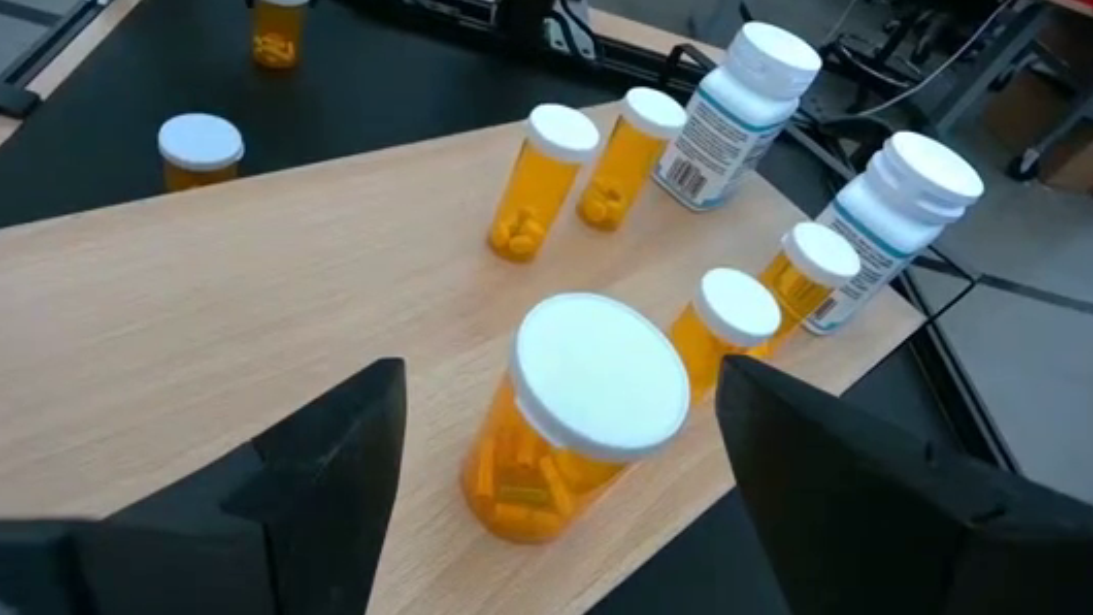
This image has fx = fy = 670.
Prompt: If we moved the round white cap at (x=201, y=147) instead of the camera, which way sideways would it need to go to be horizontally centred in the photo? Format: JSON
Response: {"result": "right"}

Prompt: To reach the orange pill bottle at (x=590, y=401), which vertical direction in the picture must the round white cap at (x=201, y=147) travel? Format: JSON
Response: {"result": "down"}

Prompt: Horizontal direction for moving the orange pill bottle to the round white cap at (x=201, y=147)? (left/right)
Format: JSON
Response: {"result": "left"}

